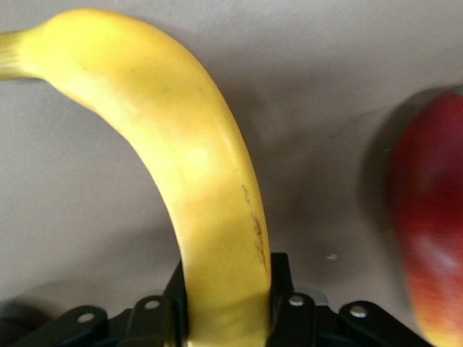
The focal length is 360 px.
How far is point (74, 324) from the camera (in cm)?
10.5
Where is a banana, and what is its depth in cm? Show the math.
Position in the image: (110, 61)
Edges: (52, 18), (269, 309)
Size in the image = sqrt((269 - 52)^2 + (309 - 18)^2) = 363 px
Physical size: about 13.0 cm
Distance from the camera = focal length * physical size / size in the image = 360 * 13.0 / 363 = 12.9 cm
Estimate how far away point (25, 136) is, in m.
0.16
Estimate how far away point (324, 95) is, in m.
0.16
